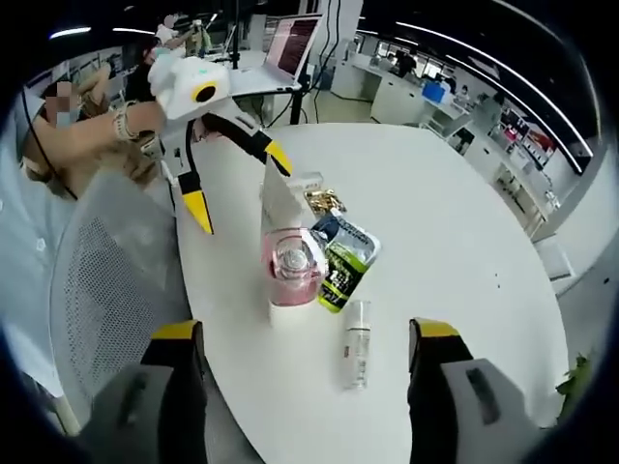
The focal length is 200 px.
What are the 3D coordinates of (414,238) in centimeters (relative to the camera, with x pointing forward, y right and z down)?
(36.7, 21.3, 1.2)

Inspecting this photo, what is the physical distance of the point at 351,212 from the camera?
381 mm

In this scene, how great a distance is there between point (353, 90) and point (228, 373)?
3.906 m

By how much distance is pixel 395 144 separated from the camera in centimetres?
61.2

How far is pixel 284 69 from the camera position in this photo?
47.5cm

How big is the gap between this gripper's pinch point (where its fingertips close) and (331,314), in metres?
0.147

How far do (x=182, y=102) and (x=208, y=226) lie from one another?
5.06 inches

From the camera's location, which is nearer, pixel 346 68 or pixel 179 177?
pixel 179 177

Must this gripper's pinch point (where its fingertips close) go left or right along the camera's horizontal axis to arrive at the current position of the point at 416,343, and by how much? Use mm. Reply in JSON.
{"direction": "right", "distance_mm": 43}

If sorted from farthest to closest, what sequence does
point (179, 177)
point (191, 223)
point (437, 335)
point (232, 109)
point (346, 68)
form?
point (346, 68) → point (191, 223) → point (232, 109) → point (179, 177) → point (437, 335)

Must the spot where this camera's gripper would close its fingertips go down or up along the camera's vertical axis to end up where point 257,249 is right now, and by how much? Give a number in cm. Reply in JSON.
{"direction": "up", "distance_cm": 2.8}

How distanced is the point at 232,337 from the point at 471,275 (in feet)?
1.541

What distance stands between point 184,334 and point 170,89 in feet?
0.673

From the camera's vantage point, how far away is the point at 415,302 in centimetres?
28.6

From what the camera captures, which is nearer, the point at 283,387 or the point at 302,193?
the point at 283,387

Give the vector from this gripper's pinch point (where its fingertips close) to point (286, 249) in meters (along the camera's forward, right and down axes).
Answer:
(0.001, -0.024, -0.044)

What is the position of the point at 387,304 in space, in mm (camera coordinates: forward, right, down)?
(280, 122, 109)

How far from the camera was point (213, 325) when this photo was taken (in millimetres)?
227

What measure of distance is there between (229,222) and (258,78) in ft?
1.614

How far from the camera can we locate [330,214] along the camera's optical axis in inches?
14.45

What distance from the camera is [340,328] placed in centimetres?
25.2

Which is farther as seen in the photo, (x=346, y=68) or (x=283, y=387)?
(x=346, y=68)

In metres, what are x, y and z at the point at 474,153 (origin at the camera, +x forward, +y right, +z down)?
(1.454, 1.720, -0.815)

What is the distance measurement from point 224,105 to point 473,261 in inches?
21.89

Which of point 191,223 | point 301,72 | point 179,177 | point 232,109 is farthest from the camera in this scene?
point 301,72

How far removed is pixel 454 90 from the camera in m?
2.518

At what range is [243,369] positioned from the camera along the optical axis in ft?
0.658
